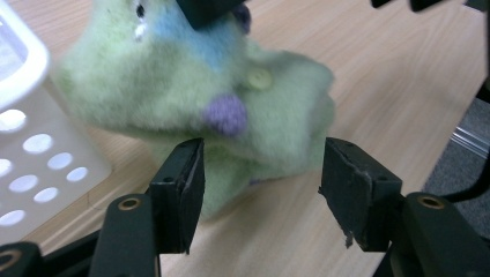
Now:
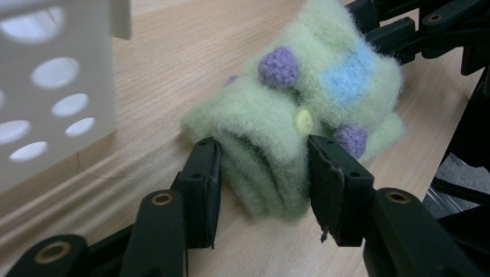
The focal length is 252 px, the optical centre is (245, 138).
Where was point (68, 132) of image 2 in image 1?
[69, 178]
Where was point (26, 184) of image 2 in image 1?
[55, 219]
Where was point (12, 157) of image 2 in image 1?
[35, 199]
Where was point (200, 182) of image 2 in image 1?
on the gripper
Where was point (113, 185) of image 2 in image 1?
hidden
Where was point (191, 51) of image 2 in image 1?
hidden
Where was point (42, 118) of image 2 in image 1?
[43, 171]
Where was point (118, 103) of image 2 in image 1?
[116, 154]
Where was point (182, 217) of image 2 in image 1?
on the gripper
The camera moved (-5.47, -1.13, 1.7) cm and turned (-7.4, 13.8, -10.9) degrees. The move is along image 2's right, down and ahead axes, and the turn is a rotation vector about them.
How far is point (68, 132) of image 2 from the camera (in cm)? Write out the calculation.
Same point in image 1: (69, 178)
Lens distortion: small
Without the rotation = (69, 178) rotated by (7.4, -13.8, 10.9) degrees = (-43, 102)
Shift in x = -43 − 68 = -111 px
Pixels from centre = -43 − 245 = -288 px
Depth = (focal length × move right − pixels from centre × move ahead) ÷ shift = (252 × (-5.47) − (-288) × 1.7) ÷ (-111) = (-1378.44 − (-489.6)) ÷ (-111) = -888.84 ÷ (-111) = 8.0 cm
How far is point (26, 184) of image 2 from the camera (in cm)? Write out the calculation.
Same point in image 1: (55, 219)
Lens distortion: small
Without the rotation = (55, 219) rotated by (7.4, -13.8, 10.9) degrees = (-69, 149)
Shift in x = -69 − 26 = -95 px
Pixels from centre = -69 − 245 = -314 px
Depth = (focal length × move right − pixels from centre × move ahead) ÷ shift = (252 × (-5.47) − (-314) × 1.7) ÷ (-95) = (-1378.44 − (-533.8)) ÷ (-95) = -844.64 ÷ (-95) = 8.9 cm
